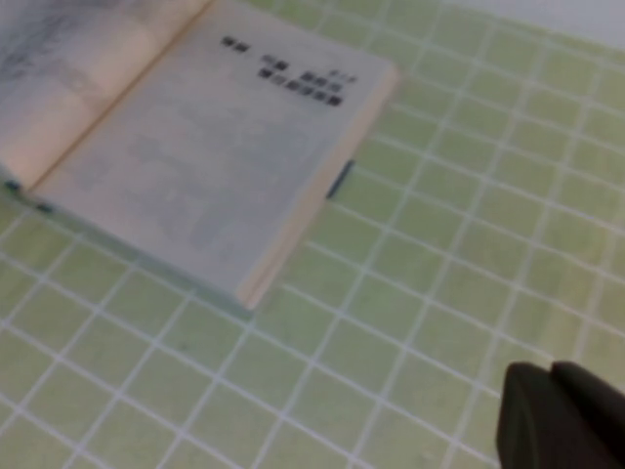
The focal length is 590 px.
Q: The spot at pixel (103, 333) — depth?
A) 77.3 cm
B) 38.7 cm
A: B) 38.7 cm
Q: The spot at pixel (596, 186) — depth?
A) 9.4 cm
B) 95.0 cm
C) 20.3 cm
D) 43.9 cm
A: D) 43.9 cm
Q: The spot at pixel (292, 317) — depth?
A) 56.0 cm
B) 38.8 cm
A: B) 38.8 cm
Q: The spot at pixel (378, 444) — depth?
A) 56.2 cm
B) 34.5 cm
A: B) 34.5 cm
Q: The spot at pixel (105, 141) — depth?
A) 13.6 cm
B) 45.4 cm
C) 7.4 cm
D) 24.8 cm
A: B) 45.4 cm
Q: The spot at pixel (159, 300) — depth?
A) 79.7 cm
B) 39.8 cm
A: B) 39.8 cm
